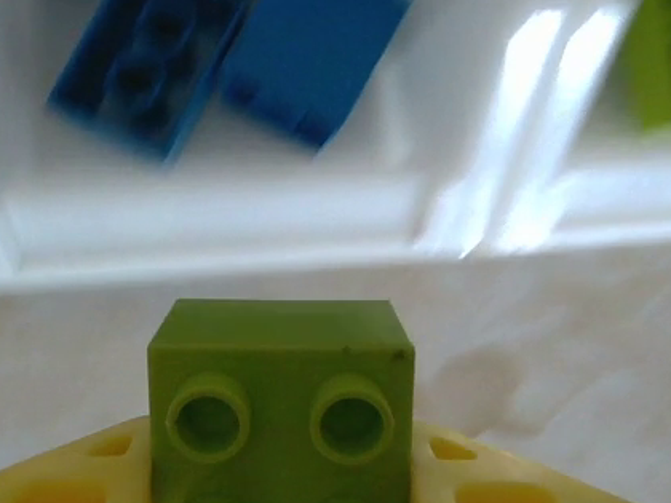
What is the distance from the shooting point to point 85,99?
14.6 cm

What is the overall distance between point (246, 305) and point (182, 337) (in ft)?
0.048

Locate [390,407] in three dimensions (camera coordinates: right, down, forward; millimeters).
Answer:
(6, 18, 76)

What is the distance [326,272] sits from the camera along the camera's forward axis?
0.587ft

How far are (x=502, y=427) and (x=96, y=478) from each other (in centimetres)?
14.0

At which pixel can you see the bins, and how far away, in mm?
(206, 224), 135 mm

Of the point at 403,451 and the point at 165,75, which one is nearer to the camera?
the point at 403,451

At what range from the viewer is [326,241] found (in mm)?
146

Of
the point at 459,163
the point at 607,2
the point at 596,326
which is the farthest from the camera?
the point at 596,326

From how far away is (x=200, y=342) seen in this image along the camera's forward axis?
0.240 ft

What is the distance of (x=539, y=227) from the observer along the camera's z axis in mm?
153

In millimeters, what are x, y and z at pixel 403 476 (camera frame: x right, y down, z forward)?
(8, 27, 77)

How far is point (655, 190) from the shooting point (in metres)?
0.153

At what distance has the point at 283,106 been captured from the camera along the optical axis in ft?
0.481

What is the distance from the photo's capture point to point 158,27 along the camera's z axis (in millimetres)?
150

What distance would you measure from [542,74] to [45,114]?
5.03 inches

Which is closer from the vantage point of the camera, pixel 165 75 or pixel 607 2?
pixel 607 2

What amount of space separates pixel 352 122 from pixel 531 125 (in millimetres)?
62
